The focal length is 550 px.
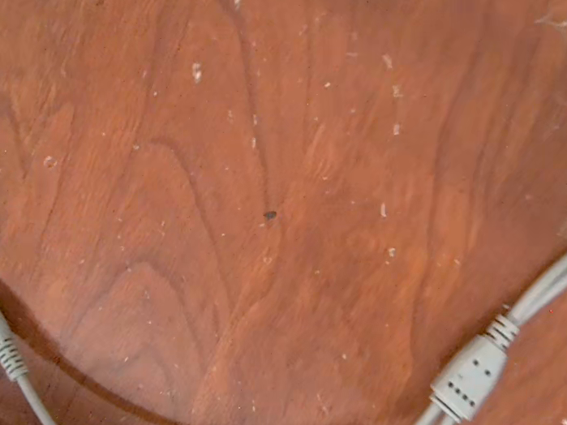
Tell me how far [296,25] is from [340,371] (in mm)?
114

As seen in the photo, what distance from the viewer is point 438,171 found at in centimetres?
18.4

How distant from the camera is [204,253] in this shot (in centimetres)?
19.8

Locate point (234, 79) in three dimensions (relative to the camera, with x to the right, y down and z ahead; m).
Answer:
(-0.016, -0.043, 0.195)

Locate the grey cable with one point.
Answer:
(470, 380)

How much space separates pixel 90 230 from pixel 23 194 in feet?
0.09

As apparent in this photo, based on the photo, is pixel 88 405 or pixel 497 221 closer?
pixel 497 221

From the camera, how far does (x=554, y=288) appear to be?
0.571 ft

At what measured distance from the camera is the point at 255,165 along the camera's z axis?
0.19 m

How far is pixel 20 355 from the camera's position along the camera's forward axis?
0.21 metres

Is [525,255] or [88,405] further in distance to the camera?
[88,405]

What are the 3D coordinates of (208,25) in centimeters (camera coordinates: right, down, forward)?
(-2.5, -6.1, 19.6)

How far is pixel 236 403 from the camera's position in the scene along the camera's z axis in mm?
196

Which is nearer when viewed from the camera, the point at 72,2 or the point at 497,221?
the point at 497,221

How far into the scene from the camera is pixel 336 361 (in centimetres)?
19.1

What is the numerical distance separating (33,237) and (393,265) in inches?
5.08

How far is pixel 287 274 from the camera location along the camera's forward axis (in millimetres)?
193

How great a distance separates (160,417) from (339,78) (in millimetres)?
130
